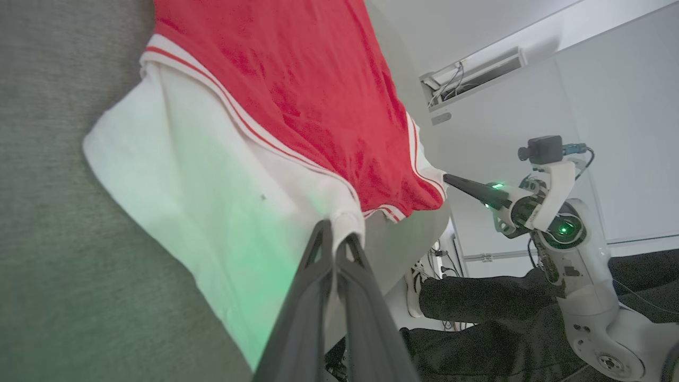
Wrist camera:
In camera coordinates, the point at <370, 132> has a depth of 27.9 cm.
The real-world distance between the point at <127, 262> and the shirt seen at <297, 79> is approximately 16.5 cm.
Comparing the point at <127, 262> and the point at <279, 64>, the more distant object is the point at <279, 64>.
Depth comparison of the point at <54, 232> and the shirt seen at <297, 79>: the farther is the shirt seen at <297, 79>.
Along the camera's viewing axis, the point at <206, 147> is 13.1 cm out.
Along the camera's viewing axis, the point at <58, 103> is 10.6 cm out.
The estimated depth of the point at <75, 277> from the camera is 10.2 cm.
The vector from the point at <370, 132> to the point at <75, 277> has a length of 24.6 cm.
